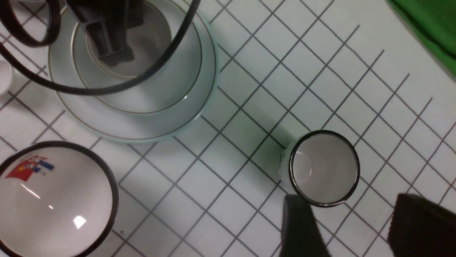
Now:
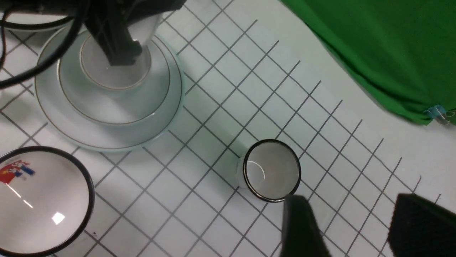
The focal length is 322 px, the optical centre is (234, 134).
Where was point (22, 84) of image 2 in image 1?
[36, 64]
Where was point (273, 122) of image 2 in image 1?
[323, 104]
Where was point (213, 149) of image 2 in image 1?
[251, 136]
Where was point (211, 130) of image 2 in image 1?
[250, 114]
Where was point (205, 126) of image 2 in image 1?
[242, 109]
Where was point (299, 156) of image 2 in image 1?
[354, 144]
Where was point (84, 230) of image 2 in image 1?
[111, 230]
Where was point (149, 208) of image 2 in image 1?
[181, 204]
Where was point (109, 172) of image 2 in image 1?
[136, 164]
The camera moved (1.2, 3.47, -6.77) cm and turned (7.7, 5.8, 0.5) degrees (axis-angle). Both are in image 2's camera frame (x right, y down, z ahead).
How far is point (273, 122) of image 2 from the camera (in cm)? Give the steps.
Same point in image 1: (323, 104)
Lens distortion: small
With the camera's turn undone = (323, 104) rotated by (-7.7, -5.8, -0.5) degrees = (288, 147)
Shift in y = 147 - 122 = 25 px
Pixels from centre = 147 - 134 = 13 px
Depth = (focal length · move down - pixels from centre · move ahead) / shift = (322 · 3.47 - 13 · (-6.77)) / 25 = (1117.34 - (-88.01)) / 25 = 1205.35 / 25 = 48.2 cm
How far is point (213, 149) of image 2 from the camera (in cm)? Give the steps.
Same point in image 1: (251, 136)
Lens distortion: small
With the camera's turn undone = (251, 136) rotated by (-7.7, -5.8, -0.5) degrees = (219, 180)
Shift in y = 180 - 149 = 31 px
Pixels from centre = 180 - 134 = 46 px
Depth = (focal length · move down - pixels from centre · move ahead) / shift = (322 · 3.47 - 46 · (-6.77)) / 31 = (1117.34 - (-311.42)) / 31 = 1428.76 / 31 = 46.1 cm
